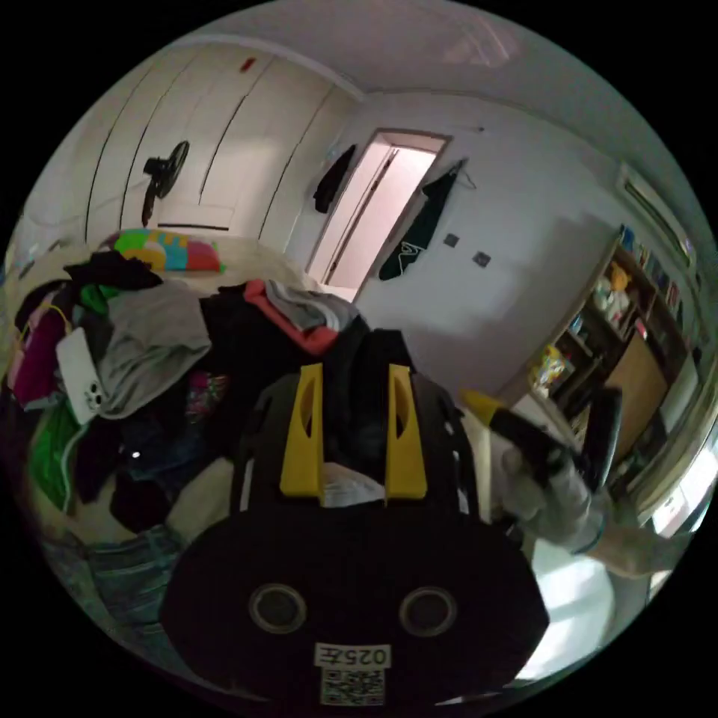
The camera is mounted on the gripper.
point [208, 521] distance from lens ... 27.1 centimetres
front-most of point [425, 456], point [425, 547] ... point [425, 547]
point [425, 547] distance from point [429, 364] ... 158.9 centimetres
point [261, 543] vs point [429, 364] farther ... point [429, 364]
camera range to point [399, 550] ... 4.0 centimetres
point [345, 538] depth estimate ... 4.3 centimetres
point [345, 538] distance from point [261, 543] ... 2.3 centimetres
